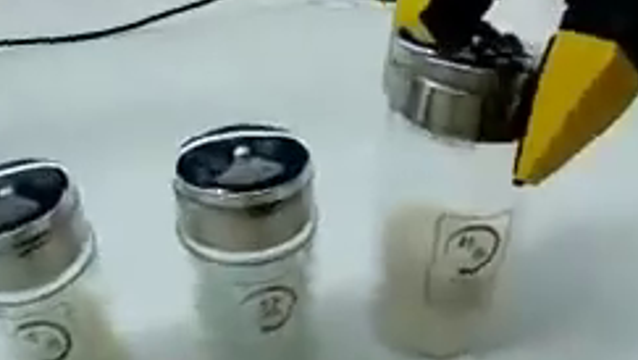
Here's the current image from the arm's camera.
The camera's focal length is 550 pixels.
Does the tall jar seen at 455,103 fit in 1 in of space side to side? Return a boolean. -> False
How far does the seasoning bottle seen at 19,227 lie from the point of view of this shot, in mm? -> That's 141 mm.
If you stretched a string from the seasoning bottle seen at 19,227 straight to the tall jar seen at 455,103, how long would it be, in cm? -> 13.1 cm
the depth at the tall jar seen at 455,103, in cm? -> It's 15.7 cm away.
